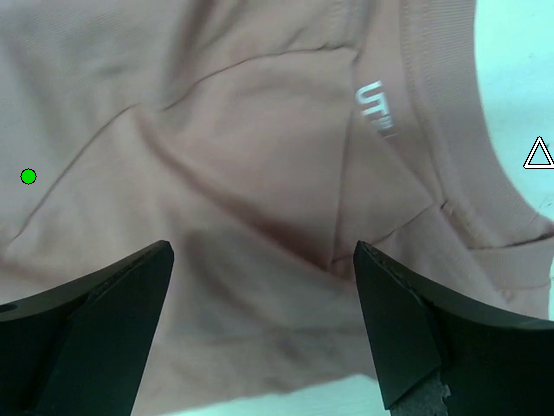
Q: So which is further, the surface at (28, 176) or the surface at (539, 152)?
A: the surface at (28, 176)
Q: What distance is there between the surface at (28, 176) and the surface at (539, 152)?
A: about 9 in
